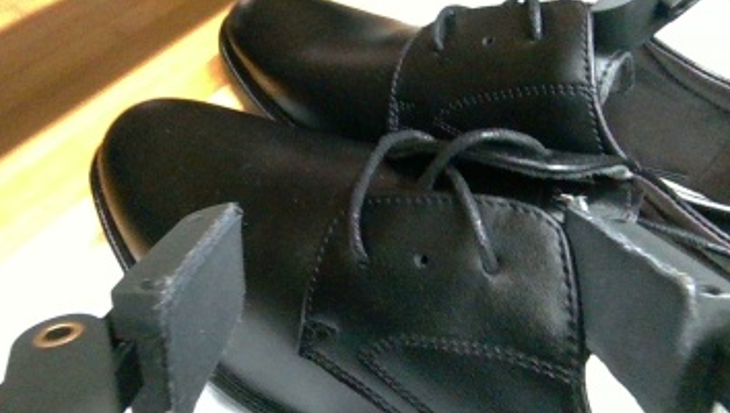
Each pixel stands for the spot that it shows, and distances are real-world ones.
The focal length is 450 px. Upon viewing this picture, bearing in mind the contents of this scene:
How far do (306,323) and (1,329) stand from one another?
152 mm

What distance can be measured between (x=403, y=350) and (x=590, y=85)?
10.5 centimetres

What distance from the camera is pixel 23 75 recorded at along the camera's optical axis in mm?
254

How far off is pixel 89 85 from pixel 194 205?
6.19 inches

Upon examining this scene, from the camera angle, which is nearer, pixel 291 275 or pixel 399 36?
pixel 291 275

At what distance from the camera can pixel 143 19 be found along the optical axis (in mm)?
289

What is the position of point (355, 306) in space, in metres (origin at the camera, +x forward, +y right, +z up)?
(0.101, -0.002, -0.022)

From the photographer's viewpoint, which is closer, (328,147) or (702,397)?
(702,397)

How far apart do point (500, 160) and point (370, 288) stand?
4.3 cm

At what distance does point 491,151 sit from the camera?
0.107 m

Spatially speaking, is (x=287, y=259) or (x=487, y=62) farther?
(x=487, y=62)

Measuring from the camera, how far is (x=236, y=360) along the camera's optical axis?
13.6 cm

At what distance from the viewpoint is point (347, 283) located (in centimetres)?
10.2

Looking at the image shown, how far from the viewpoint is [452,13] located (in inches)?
6.86

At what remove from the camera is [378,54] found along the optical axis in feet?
0.619

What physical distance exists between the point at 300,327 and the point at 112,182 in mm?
111

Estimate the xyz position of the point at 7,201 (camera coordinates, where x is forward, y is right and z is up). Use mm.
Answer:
(208, -169, 2)

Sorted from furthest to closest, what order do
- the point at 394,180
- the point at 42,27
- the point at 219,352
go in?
the point at 42,27
the point at 394,180
the point at 219,352

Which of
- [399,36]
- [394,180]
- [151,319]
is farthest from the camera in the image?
[399,36]

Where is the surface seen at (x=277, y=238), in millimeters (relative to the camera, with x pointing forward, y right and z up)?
(124, -24, -9)

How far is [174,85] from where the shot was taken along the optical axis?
258 millimetres

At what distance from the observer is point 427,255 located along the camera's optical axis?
0.095 m

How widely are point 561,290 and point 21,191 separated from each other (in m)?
0.240
